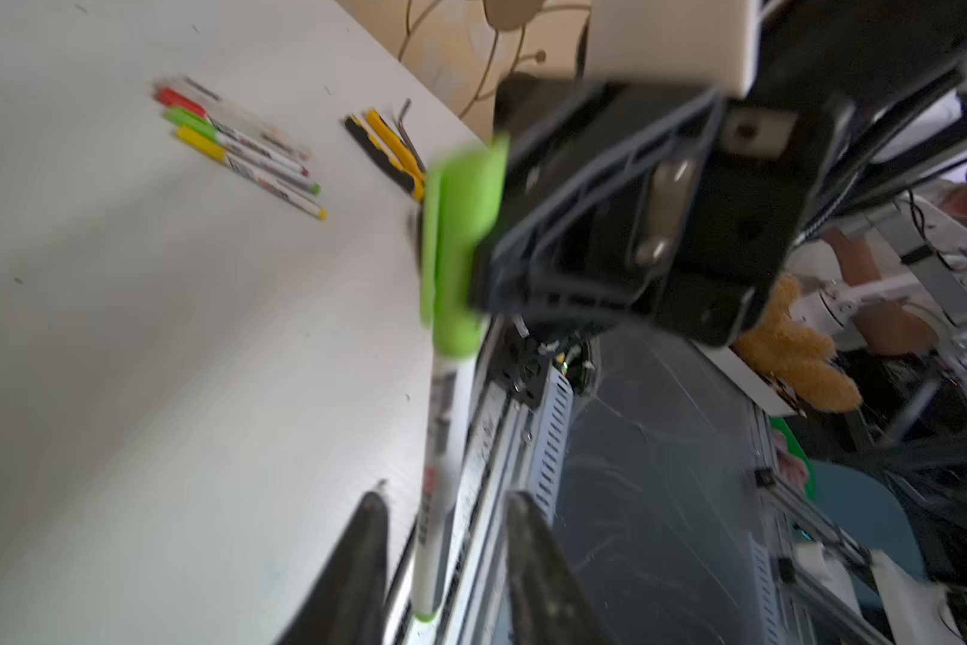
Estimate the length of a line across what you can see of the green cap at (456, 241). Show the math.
True size ≈ 3.9 cm
Edge pixels: (441, 354), (469, 150)
Apparent size = √((469 - 441)² + (354 - 150)²) = 206 px
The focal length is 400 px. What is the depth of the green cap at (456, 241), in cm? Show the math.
Distance from the camera = focal length × true size / apparent size = 400 × 3.9 / 206 = 7.6 cm
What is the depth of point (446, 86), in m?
0.686
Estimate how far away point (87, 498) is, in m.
0.231
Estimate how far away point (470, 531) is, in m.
0.346
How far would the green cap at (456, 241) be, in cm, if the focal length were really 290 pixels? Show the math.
Distance from the camera = focal length × true size / apparent size = 290 × 3.9 / 206 = 5.5 cm
